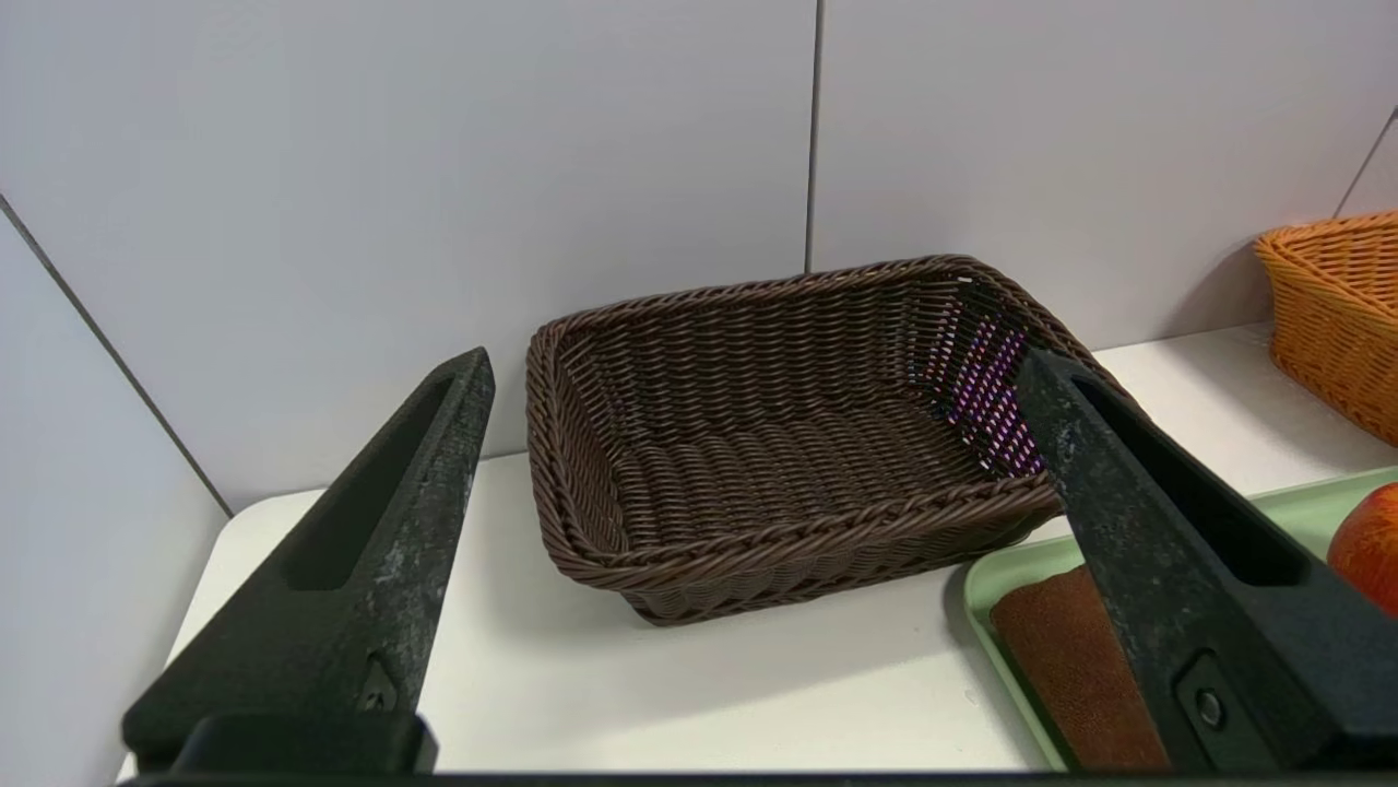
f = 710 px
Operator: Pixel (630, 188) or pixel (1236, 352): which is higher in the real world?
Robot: Pixel (630, 188).
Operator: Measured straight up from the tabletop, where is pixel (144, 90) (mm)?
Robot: Around 262mm.
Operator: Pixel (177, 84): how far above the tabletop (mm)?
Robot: Around 262mm.
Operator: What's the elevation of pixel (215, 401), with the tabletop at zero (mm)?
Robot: Around 83mm.
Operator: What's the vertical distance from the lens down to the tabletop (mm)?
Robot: Around 341mm.
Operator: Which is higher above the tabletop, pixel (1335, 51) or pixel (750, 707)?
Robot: Pixel (1335, 51).
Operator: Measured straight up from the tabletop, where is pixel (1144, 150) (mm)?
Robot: Around 162mm.
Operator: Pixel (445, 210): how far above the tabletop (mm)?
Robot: Around 185mm.
